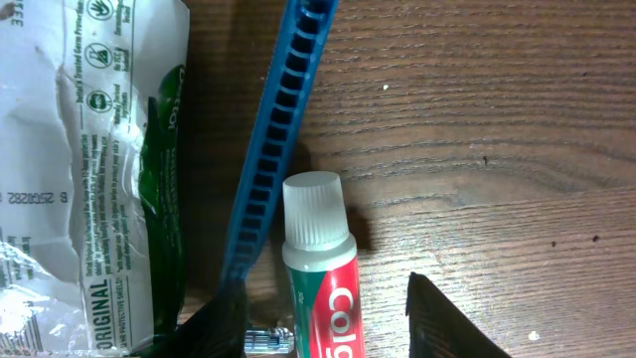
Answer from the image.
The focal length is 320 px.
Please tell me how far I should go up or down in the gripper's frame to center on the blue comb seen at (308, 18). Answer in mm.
up by 74 millimetres

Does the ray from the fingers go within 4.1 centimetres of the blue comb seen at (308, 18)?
nope

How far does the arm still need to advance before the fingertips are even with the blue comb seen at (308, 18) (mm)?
20 millimetres

